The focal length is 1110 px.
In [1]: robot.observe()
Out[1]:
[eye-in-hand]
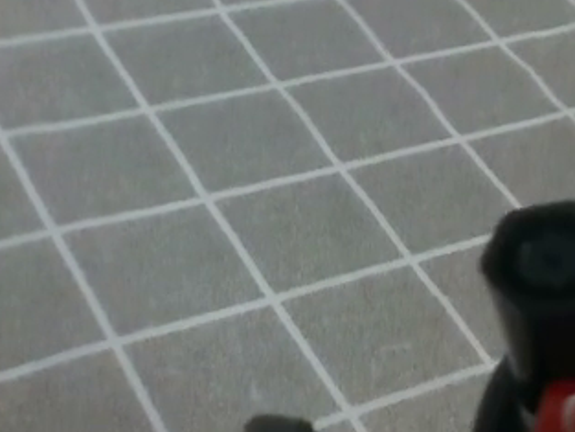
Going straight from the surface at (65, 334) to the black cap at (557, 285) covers seventeen centimetres.
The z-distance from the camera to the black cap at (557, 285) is thirteen centimetres.
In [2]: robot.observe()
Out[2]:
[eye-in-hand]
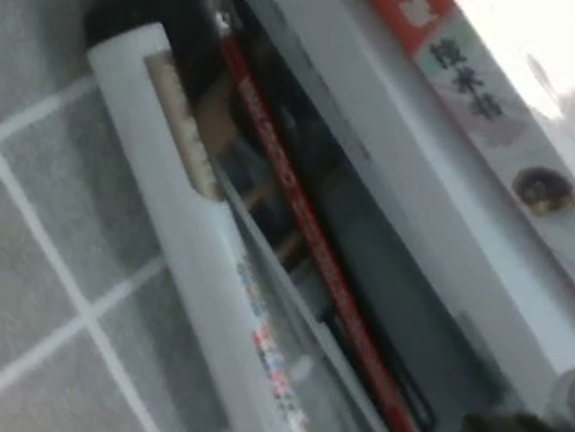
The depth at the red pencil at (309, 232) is twenty-four centimetres.
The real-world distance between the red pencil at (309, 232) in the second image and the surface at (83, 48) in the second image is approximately six centimetres.
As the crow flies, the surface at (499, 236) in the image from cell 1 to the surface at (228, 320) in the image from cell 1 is sixteen centimetres.
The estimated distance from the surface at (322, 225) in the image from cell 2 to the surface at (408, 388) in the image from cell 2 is four centimetres.
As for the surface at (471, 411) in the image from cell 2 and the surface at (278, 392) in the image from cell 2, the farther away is the surface at (471, 411) in the image from cell 2.
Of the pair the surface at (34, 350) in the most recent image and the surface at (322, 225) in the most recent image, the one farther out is the surface at (322, 225) in the most recent image.
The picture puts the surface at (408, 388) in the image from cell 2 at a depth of twenty-six centimetres.
